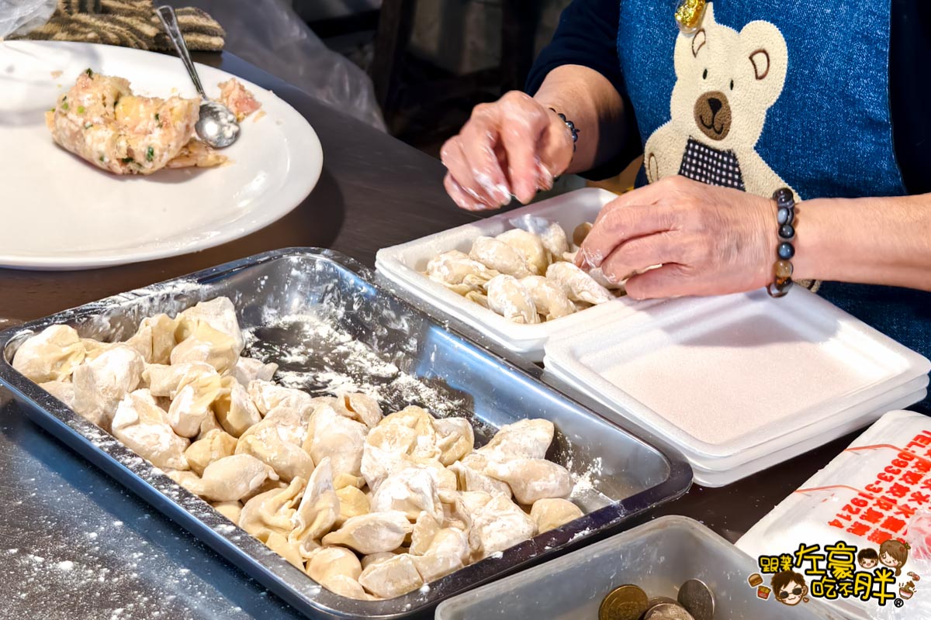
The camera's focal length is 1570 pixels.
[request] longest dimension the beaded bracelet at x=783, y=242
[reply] 65 mm or so.
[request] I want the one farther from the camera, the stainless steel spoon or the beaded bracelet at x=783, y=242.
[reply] The stainless steel spoon is the farther one.
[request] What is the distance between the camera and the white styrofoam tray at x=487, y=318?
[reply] Looks like 925 mm.
